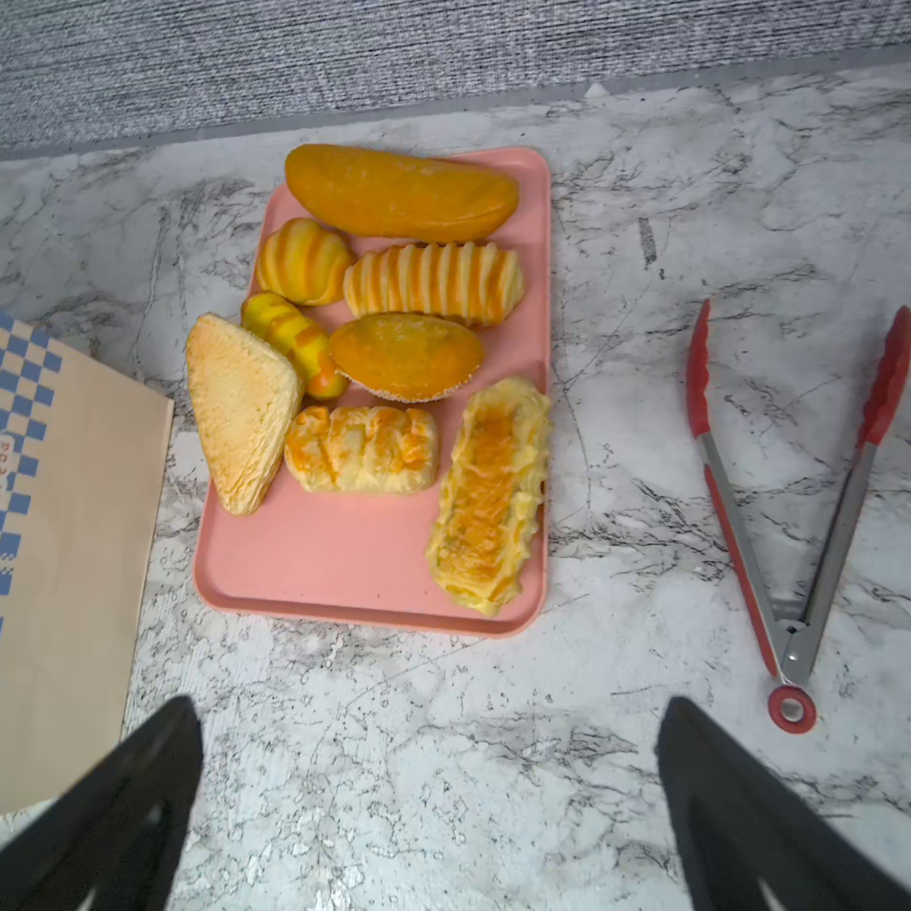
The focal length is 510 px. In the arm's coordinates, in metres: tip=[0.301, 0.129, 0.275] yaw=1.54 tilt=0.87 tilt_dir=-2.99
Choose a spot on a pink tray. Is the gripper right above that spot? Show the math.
Pink tray: pixel (323, 558)
Going straight down, the gripper lands at: (513, 675)
Gap right in the picture ≈ -0.135 m
Gap up in the picture ≈ 0.077 m
Picture right, in the arm's axes = (cos(yaw), sin(yaw)) = (cos(1.54), sin(1.54)) = (0.031, 1.000)
Picture up, in the arm's axes = (-sin(yaw), cos(yaw)) = (-1.000, 0.031)
Move = gap right · picture right + gap up · picture up = -0.135 · (0.031, 1.000) + 0.077 · (-1.000, 0.031) = (-0.081, -0.133) m
New position = tip + move = (0.301, 0.129) + (-0.081, -0.133) = (0.220, -0.004) m
Distance to move = √((-0.081)² + (-0.133)²) = 0.156 m
Lined up (within 0.02 m)? 0.156 ≥ 0.02, so no
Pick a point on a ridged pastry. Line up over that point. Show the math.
Ridged pastry: pixel (490, 498)
Going straight down, the gripper lands at: (513, 675)
Gap right in the picture ≈ -0.004 m
Gap up in the picture ≈ 0.099 m
Picture right, in the arm's axes = (cos(yaw), sin(yaw)) = (cos(1.54), sin(1.54)) = (0.031, 1.000)
Picture up, in the arm's axes = (-sin(yaw), cos(yaw)) = (-1.000, 0.031)
Move = gap right · picture right + gap up · picture up = -0.004 · (0.031, 1.000) + 0.099 · (-1.000, 0.031) = (-0.099, -0.001) m
New position = tip + move = (0.301, 0.129) + (-0.099, -0.001) = (0.202, 0.128) m
Distance to move = √((-0.099)² + (-0.001)²) = 0.099 m
Already lined up (within 0.02 m)? 0.099 ≥ 0.02, so no
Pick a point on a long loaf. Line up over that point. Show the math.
Long loaf: pixel (460, 282)
Going straight down, the gripper lands at: (513, 675)
Gap right in the picture ≈ -0.018 m
Gap up in the picture ≈ 0.257 m
Picture right, in the arm's axes = (cos(yaw), sin(yaw)) = (cos(1.54), sin(1.54)) = (0.031, 1.000)
Picture up, in the arm's axes = (-sin(yaw), cos(yaw)) = (-1.000, 0.031)
Move = gap right · picture right + gap up · picture up = -0.018 · (0.031, 1.000) + 0.257 · (-1.000, 0.031) = (-0.258, -0.010) m
New position = tip + move = (0.301, 0.129) + (-0.258, -0.010) = (0.043, 0.119) m
Distance to move = √((-0.258)² + (-0.010)²) = 0.258 m
Already lined up (within 0.02 m)? 0.258 ≥ 0.02, so no
